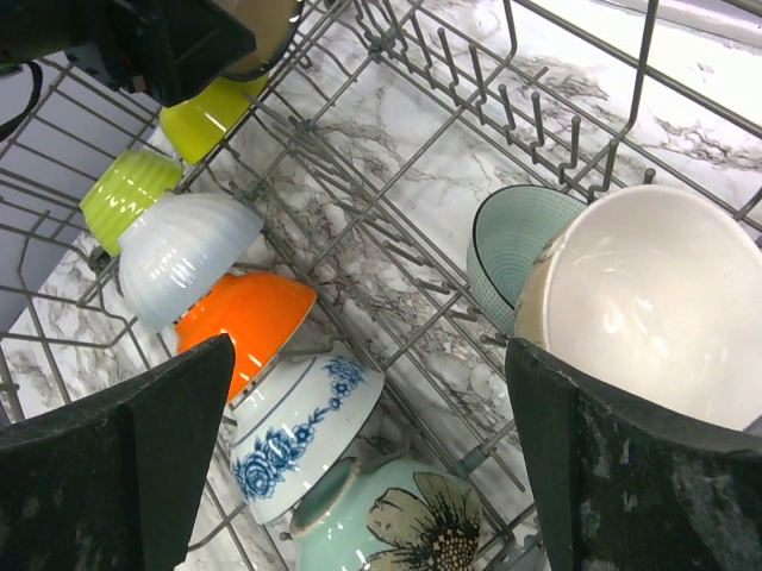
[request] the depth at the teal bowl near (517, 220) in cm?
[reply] approx. 30.7 centimeters
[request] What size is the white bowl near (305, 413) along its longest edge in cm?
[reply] approx. 9.8 centimeters
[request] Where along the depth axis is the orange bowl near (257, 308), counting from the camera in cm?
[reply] approx. 30.2 centimeters
